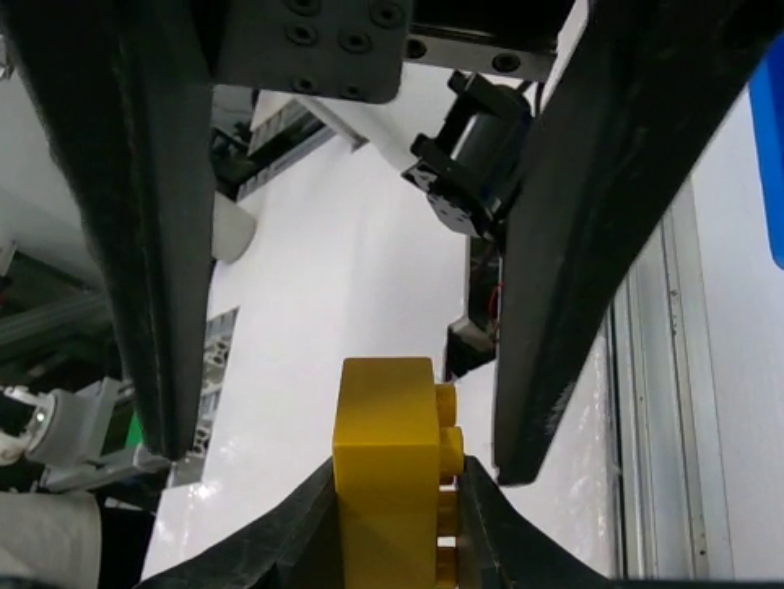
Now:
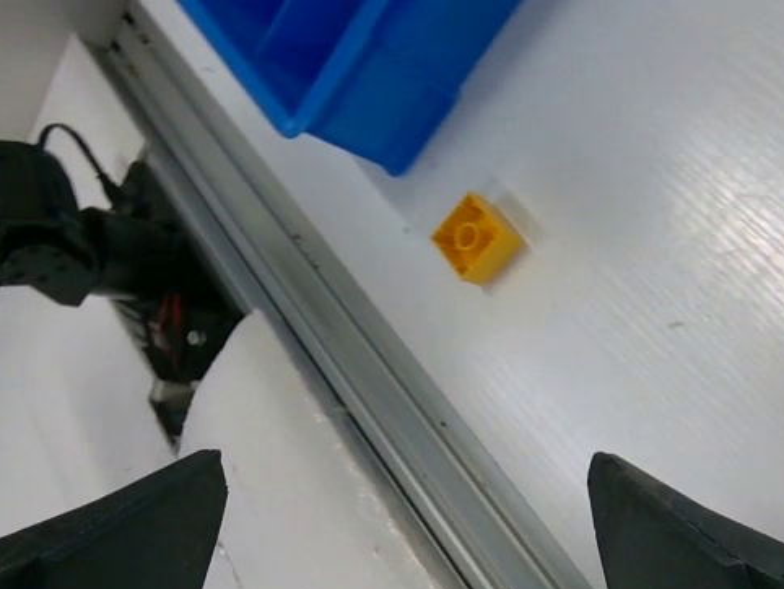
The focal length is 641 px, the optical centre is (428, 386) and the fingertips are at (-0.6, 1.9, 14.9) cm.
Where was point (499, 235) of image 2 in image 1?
out of view
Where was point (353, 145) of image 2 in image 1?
out of view
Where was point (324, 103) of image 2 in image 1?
out of view
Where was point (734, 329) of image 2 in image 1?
out of view
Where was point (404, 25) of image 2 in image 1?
out of view
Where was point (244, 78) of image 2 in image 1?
[770, 194]
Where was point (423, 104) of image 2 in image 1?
out of view
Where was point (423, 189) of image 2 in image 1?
out of view
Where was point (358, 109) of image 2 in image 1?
out of view
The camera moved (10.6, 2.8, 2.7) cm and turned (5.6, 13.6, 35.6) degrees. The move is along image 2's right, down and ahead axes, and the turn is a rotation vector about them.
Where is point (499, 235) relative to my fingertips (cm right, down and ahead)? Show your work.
Same point in image 1: out of view, so can't triangulate
Estimated depth ≈ 30.4 cm
Right of the camera = (x − centre x) × depth / focal length = (499 − 428) × 30.4 / 641 = 3.4 cm
Down from the camera = (y − centre y) × depth / focal length = (235 − 386) × 30.4 / 641 = -7.2 cm
From the fingertips = (right, down, depth) − fingertips = (3.4, -7.2, 30.4) − (-0.6, 1.9, 14.9) = (4.0, -9.1, 15.5) cm
Would closing now pinch that exact spot? no
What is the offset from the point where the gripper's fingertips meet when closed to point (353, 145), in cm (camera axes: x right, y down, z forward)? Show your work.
Same point in image 1: out of view, so can't triangulate
Estimated depth ≈ 32.7 cm
Right of the camera = (x − centre x) × depth / focal length = (353 − 428) × 32.7 / 641 = -3.8 cm
Down from the camera = (y − centre y) × depth / focal length = (145 − 386) × 32.7 / 641 = -12.3 cm
From the fingertips = (right, down, depth) − fingertips = (-3.8, -12.3, 32.7) − (-0.6, 1.9, 14.9) = (-3.2, -14.2, 17.8) cm
Would closing now pinch that exact spot? no
